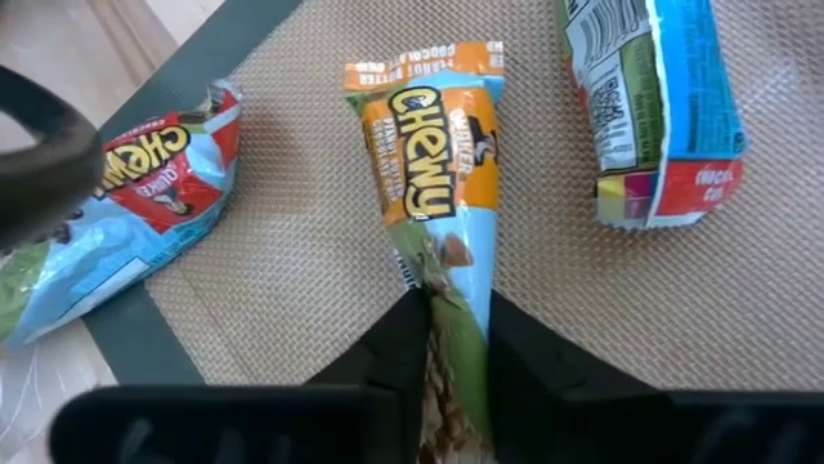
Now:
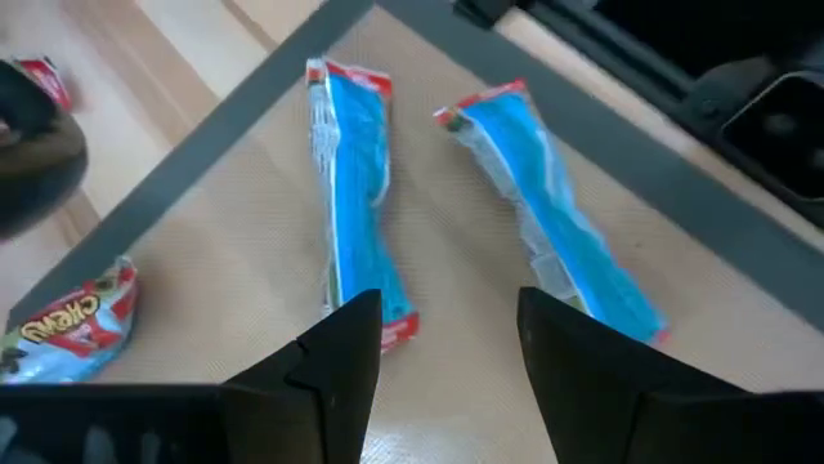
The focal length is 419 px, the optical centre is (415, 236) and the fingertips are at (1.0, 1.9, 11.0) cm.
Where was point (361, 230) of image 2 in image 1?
out of view
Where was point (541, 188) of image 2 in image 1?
out of view
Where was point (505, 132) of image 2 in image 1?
out of view
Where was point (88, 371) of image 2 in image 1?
[169, 255]
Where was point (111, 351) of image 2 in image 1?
[204, 223]
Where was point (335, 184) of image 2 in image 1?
out of view
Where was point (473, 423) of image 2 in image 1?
out of view
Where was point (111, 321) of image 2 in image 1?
[209, 165]
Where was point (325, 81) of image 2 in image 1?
out of view
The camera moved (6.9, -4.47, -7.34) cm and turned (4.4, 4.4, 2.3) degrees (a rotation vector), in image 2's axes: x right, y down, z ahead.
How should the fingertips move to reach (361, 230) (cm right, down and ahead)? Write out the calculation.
Same point in image 1: out of view, so can't triangulate
Depth by eye ≈ 16.3 cm
Right of the camera = (x - centre x) * depth / focal length = (361 - 415) * 16.3 / 419 = -2.1 cm
Down from the camera = (y - centre y) * depth / focal length = (230 - 236) * 16.3 / 419 = -0.2 cm
From the fingertips = (right, down, depth) - fingertips = (-2.1, -0.2, 16.3) - (1.0, 1.9, 11.0) = (-3.1, -2.1, 5.3) cm
Between the fingers? no
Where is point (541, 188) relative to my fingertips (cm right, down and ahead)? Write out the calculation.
Same point in image 1: out of view, so can't triangulate
Depth by eye ≈ 15.5 cm
Right of the camera = (x - centre x) * depth / focal length = (541 - 415) * 15.5 / 419 = 4.7 cm
Down from the camera = (y - centre y) * depth / focal length = (188 - 236) * 15.5 / 419 = -1.8 cm
From the fingertips = (right, down, depth) - fingertips = (4.7, -1.8, 15.5) - (1.0, 1.9, 11.0) = (3.7, -3.7, 4.5) cm
Between the fingers? no
